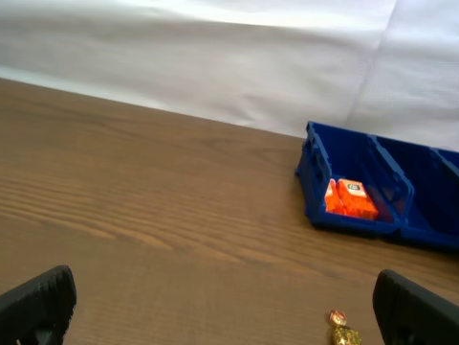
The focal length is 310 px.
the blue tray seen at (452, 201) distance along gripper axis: 30 centimetres
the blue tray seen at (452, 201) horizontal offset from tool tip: Right 29 centimetres
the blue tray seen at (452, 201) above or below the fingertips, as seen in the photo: Above
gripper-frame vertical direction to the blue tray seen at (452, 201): Down
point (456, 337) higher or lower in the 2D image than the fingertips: Lower
